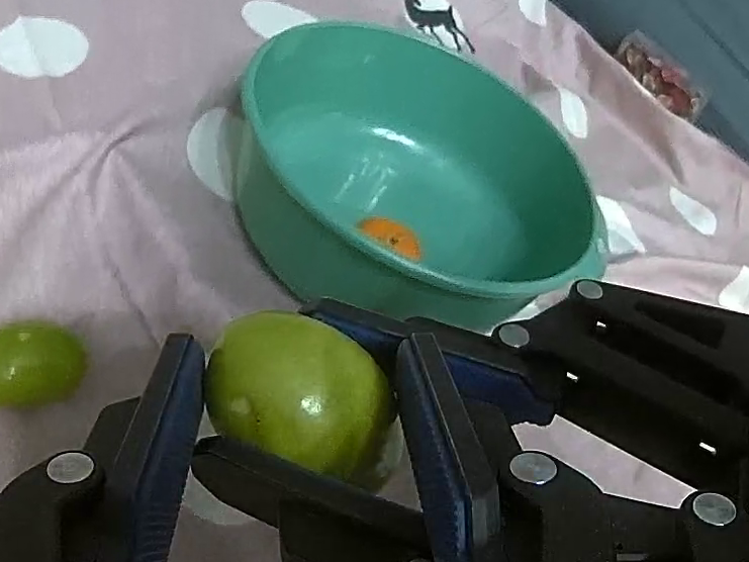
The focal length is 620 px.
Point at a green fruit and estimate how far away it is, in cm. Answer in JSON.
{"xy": [293, 385], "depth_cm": 10.9}
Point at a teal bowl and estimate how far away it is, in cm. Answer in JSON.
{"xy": [366, 121], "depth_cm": 40.7}
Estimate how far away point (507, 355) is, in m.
0.12
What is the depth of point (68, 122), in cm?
34.4
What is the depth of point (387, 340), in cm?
12.6
